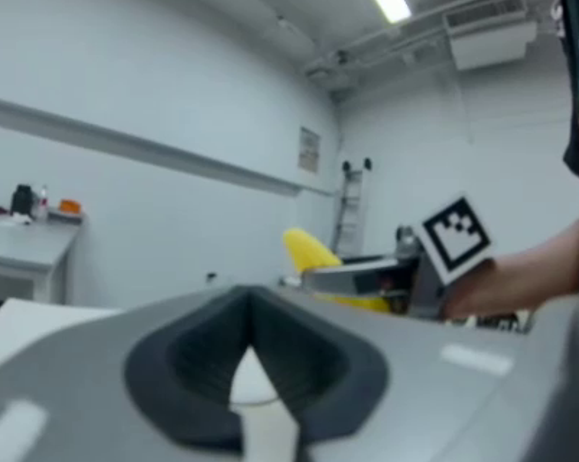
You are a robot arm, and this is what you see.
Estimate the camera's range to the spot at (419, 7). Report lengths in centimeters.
145.8 centimeters
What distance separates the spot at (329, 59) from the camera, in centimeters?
215.9 centimeters
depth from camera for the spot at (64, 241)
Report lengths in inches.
26.6 inches
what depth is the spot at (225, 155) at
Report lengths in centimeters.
176.7 centimeters
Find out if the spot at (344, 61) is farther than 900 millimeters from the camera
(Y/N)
Y
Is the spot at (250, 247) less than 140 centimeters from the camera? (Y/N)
N
